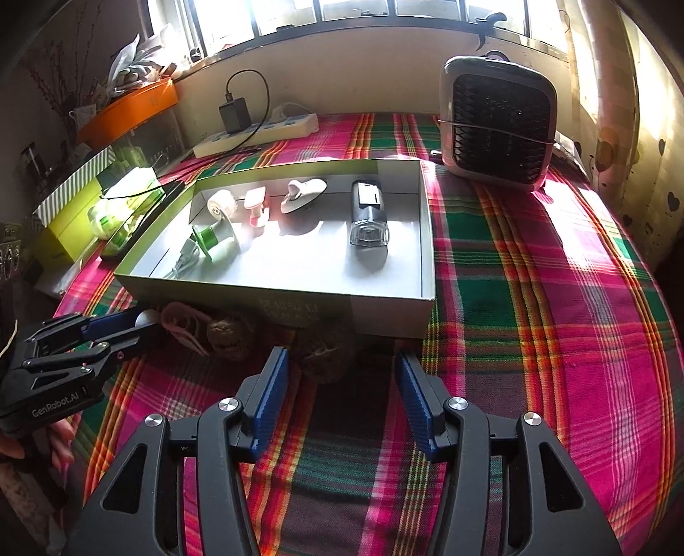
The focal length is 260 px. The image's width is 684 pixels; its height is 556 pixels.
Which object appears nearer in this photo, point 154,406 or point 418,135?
point 154,406

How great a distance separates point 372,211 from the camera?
0.178 meters

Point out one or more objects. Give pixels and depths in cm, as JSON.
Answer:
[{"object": "plaid tablecloth", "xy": [535, 265], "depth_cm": 15.7}, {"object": "small heater", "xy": [498, 124], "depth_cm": 17.1}, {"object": "brown fuzzy ball", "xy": [325, 355], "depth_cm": 11.7}]

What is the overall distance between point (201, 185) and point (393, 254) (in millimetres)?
229

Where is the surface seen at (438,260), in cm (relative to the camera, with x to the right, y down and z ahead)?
(6.8, -1.8, 17.2)

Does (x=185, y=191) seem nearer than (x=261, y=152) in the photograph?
Yes

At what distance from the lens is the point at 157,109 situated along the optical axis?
1.208 ft

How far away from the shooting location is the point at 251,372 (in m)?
0.138

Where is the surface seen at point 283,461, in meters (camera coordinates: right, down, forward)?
(-0.027, 0.084, 0.105)

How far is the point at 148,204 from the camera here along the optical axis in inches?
13.03

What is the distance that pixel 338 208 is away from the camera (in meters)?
0.222

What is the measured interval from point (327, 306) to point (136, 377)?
0.507 feet

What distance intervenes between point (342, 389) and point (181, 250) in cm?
17.6

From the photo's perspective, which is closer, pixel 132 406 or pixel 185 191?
pixel 132 406

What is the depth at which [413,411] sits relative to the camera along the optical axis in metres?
0.085

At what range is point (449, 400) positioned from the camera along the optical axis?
0.076 metres

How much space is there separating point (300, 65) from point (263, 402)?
57.9cm

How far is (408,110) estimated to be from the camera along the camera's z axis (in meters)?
0.432
